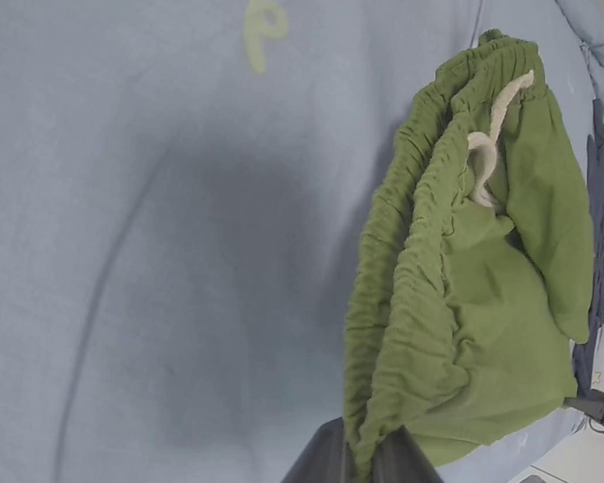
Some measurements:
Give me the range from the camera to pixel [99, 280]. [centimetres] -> 9.1 centimetres
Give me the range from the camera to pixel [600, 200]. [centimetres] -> 47.0 centimetres
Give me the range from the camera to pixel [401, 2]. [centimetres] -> 16.0 centimetres
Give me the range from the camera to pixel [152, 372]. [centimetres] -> 9.7 centimetres
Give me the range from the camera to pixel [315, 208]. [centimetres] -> 13.3 centimetres
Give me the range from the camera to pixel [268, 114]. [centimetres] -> 12.2 centimetres
